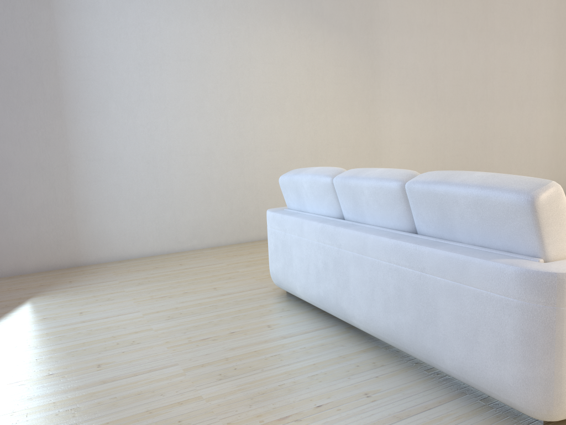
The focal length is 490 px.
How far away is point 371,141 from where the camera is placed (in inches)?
228

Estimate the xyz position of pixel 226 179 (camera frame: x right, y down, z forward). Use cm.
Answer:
(-58, -34, 501)

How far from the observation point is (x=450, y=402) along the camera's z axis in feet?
6.12

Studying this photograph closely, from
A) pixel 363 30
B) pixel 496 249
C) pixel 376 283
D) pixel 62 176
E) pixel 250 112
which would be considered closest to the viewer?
pixel 496 249

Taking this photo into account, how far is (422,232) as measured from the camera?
216 centimetres

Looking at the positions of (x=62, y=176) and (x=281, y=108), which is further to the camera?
(x=281, y=108)

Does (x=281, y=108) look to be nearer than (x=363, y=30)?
Yes

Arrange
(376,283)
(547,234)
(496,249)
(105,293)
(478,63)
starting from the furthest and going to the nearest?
1. (478,63)
2. (105,293)
3. (376,283)
4. (496,249)
5. (547,234)

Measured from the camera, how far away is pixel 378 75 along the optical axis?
5750mm

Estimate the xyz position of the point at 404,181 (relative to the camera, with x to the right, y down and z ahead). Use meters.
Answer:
(0.54, -0.14, 2.17)

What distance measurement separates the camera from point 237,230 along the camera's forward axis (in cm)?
512

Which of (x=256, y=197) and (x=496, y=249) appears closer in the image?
(x=496, y=249)

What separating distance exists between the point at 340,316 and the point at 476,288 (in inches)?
39.2

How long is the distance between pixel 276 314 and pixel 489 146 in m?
4.99

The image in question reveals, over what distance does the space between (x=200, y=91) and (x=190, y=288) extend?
2129mm

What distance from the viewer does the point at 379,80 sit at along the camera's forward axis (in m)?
5.76

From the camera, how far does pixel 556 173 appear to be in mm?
7443

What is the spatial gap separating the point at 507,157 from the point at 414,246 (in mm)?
5615

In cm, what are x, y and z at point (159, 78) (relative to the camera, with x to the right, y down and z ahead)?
(-116, -126, 460)

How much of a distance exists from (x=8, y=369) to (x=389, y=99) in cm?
485

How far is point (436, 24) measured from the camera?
6080mm

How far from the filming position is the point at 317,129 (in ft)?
17.9

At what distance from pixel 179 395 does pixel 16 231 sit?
9.55 feet
